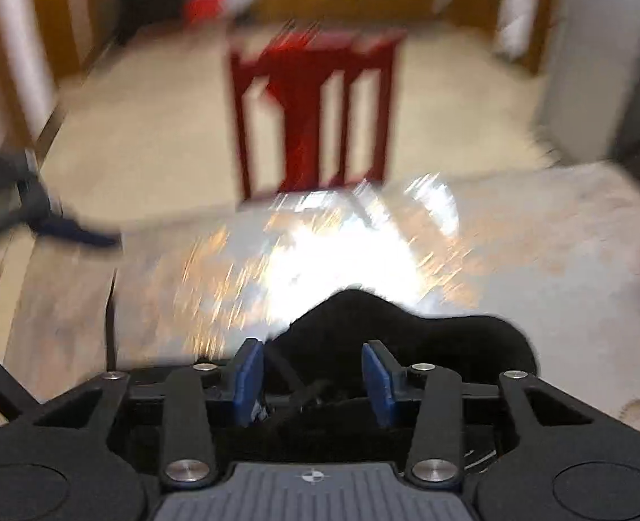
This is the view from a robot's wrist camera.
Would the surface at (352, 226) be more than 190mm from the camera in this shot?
Yes
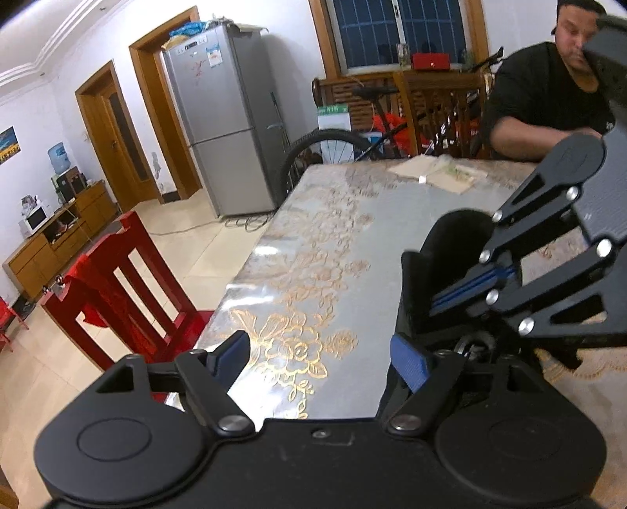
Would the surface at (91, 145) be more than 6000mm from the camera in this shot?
No
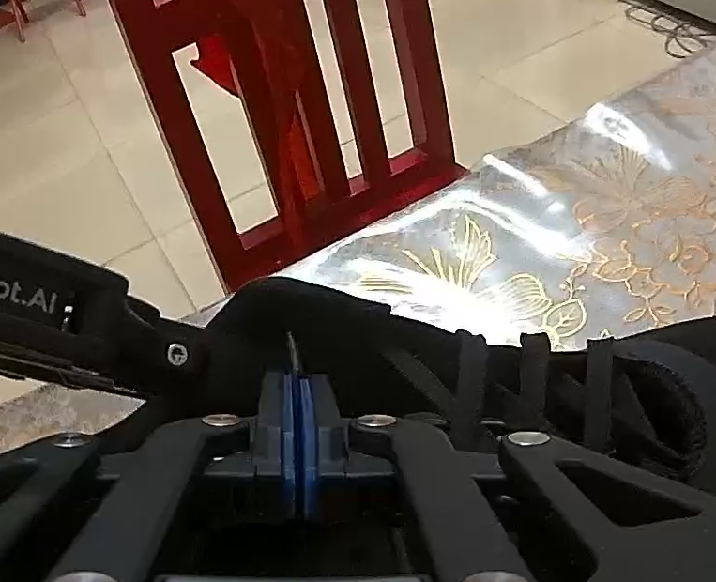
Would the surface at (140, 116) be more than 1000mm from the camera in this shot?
Yes
